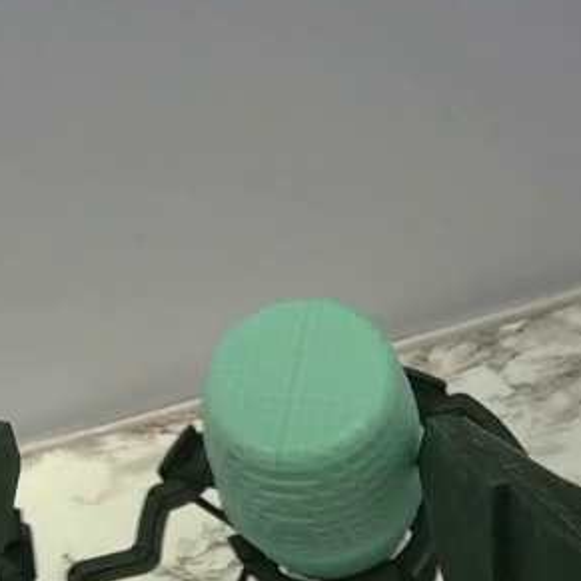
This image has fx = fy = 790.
Q: Looking at the picture, what's the actual width of the green microphone at (312, 424)? (Unit: mm)
A: roughly 39 mm
Q: Checking: how far is the green microphone at (312, 424) from my camera right now? (Unit: mm)
A: roughly 133 mm
